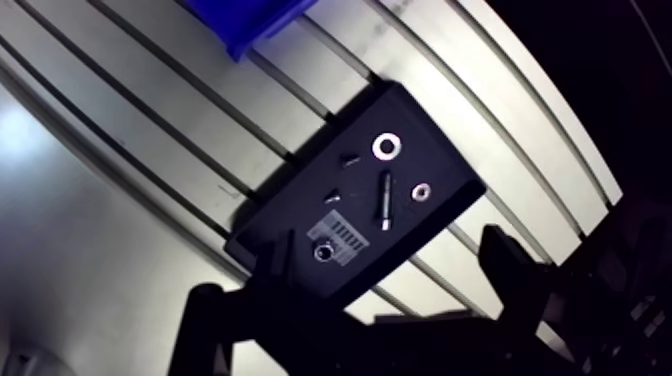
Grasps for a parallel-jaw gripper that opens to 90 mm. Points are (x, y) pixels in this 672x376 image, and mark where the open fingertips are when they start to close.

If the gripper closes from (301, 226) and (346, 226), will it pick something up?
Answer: No

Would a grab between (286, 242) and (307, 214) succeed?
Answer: No

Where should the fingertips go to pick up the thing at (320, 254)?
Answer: [[302, 246], [346, 245]]

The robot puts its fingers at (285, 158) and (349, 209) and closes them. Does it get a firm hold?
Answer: Yes

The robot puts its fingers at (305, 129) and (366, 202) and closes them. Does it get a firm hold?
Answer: Yes

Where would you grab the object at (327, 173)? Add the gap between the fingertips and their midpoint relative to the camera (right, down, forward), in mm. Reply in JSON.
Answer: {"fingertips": [[293, 153], [350, 208]], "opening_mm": 71, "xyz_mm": [1, -9, 336]}

